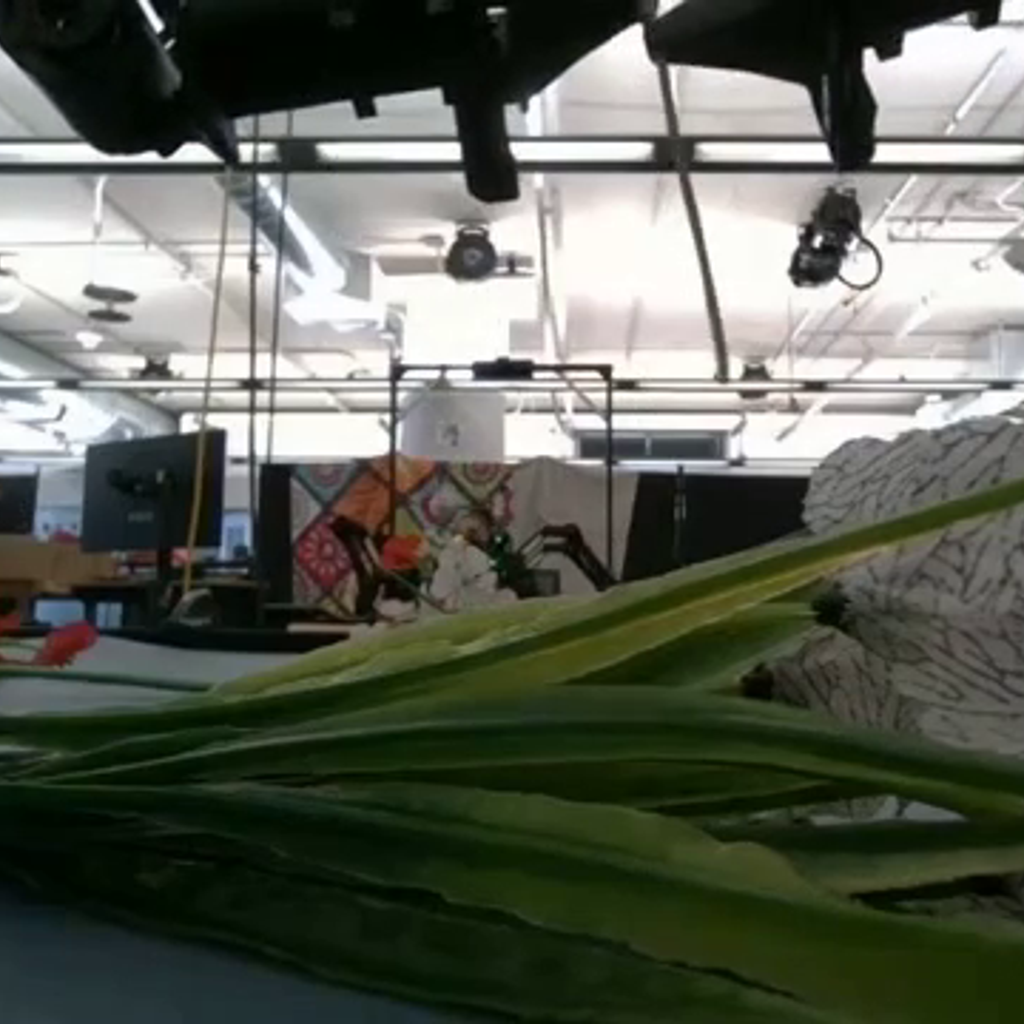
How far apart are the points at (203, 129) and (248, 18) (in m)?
0.05
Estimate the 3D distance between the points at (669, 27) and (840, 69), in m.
0.09
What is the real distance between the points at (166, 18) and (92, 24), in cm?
6.5
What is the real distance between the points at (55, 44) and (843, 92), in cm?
35.1
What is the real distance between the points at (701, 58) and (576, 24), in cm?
6.1
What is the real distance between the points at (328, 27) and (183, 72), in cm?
6.6
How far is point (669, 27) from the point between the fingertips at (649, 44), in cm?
1.3
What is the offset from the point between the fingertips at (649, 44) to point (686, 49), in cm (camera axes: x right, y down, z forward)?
1.6, 0.6, -0.7
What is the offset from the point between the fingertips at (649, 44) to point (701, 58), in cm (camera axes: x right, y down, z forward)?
2.2, 0.9, -0.5
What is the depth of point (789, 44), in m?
0.41
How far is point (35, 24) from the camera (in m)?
0.38
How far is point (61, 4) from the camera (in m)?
0.38
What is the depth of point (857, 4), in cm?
42.4
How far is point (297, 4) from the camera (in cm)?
39.5
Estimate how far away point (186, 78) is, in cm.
40.1
